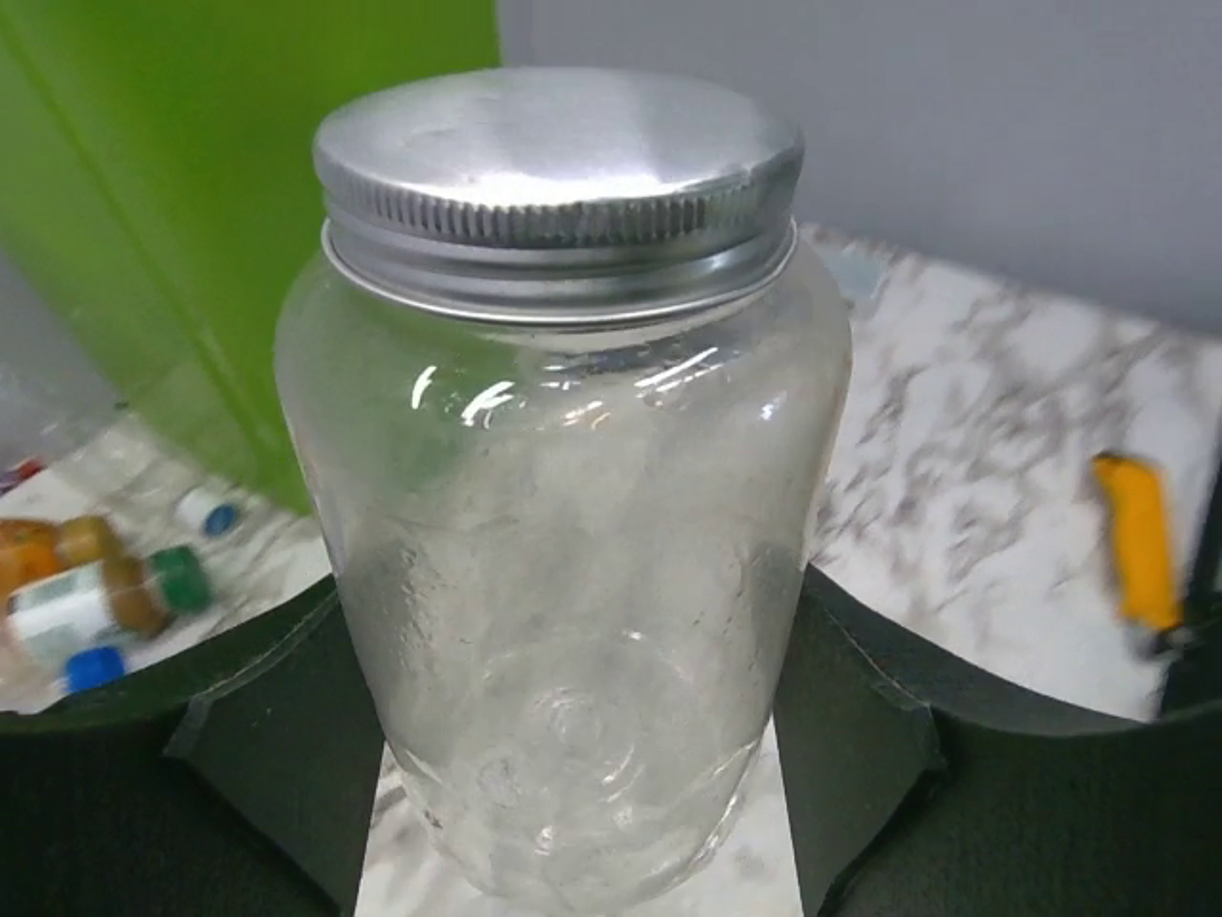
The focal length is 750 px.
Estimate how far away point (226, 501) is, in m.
0.492
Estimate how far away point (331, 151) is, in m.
0.068
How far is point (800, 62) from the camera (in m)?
0.668
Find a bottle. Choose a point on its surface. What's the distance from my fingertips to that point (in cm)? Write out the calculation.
Where the fingertips would meet: at (583, 563), depth ~ 14.9 cm
Bottle: at (117, 600), depth ~ 41.8 cm
Forward = object depth - fingertip depth = 41.8 - 14.9 = 26.9 cm
Right of the fingertips ~ -27.5 cm
Down from the fingertips ~ 5.6 cm
Straight-line distance = sqrt(forward**2 + right**2 + down**2) = sqrt(26.9**2 + (-27.5)**2 + 5.6**2) = 38.9 cm
